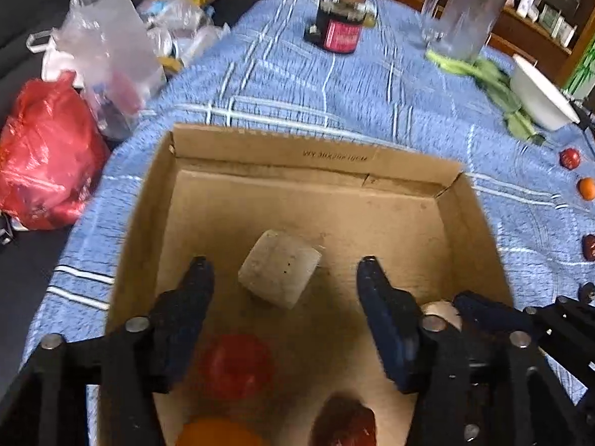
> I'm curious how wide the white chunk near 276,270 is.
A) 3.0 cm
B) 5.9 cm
A
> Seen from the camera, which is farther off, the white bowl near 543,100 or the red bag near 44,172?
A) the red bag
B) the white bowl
A
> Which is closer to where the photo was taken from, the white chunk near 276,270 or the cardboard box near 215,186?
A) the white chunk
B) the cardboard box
A
